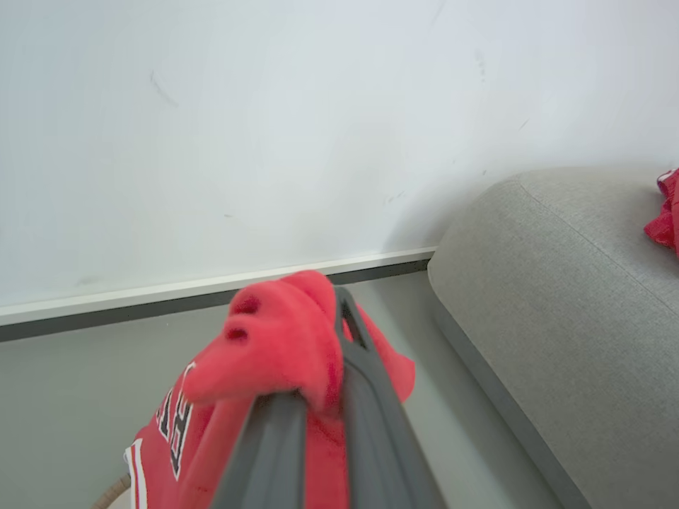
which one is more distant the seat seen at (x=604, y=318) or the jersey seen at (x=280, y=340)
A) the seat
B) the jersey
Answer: A
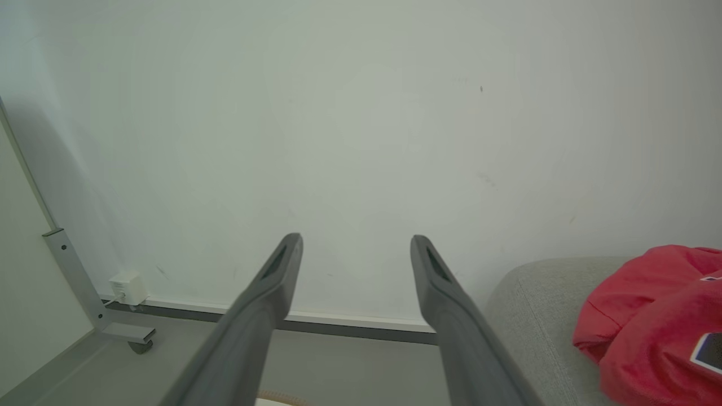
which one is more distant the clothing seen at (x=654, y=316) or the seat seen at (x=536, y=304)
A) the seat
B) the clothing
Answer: A
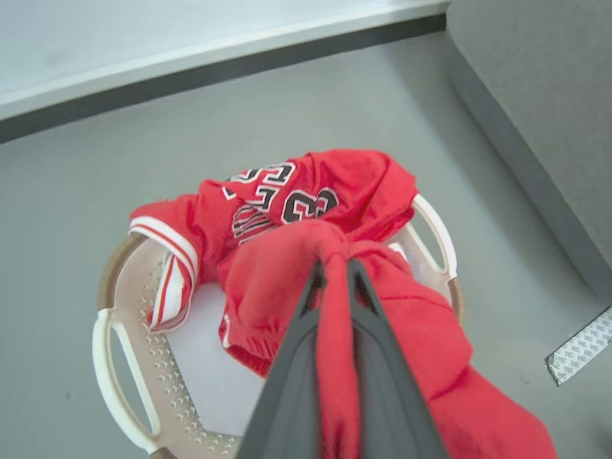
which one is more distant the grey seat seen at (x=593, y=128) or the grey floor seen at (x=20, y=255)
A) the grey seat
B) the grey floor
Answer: B
